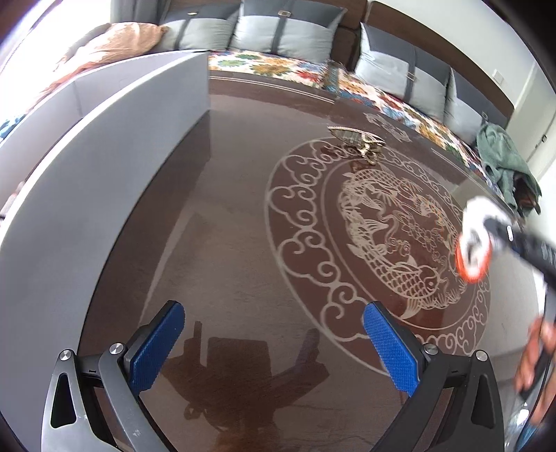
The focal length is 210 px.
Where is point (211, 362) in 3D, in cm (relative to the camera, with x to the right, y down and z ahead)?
(-4.1, 8.2, 12.5)

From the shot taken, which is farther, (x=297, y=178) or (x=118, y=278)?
(x=297, y=178)

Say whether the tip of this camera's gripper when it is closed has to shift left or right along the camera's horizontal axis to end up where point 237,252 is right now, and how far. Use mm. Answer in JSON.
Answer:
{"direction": "left", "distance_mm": 28}

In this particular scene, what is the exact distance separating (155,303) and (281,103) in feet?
1.159

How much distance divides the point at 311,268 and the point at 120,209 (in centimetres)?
17.3

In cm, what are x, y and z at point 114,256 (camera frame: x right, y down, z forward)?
(-13.6, 1.3, 14.8)

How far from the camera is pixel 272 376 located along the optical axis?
12.6cm

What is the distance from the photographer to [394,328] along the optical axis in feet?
0.263

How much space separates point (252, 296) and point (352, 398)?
4.46 inches

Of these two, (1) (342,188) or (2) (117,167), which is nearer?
(2) (117,167)

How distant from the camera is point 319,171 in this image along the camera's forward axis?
0.234 meters

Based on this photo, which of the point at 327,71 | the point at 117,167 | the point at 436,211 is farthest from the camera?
the point at 327,71

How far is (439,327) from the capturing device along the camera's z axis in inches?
6.20

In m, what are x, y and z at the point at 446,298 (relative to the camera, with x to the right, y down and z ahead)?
(0.196, 0.064, 0.175)

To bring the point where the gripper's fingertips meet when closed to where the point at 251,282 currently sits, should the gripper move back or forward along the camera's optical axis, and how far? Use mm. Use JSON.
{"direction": "forward", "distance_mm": 28}

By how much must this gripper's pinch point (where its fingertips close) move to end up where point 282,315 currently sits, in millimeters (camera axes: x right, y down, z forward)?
(8, 18, 19)

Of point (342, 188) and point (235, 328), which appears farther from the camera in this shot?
point (342, 188)

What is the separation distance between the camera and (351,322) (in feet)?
0.501

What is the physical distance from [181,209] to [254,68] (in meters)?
0.781

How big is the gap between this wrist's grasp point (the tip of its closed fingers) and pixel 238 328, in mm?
36

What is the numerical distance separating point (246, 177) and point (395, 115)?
0.751 m

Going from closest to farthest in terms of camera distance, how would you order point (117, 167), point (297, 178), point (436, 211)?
point (117, 167) < point (297, 178) < point (436, 211)

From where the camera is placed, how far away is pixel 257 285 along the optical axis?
158mm

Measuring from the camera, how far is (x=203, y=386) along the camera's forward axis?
0.115m

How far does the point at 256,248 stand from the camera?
17.3cm

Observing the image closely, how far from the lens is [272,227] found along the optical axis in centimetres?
18.5

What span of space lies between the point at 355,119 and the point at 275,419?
45.1cm
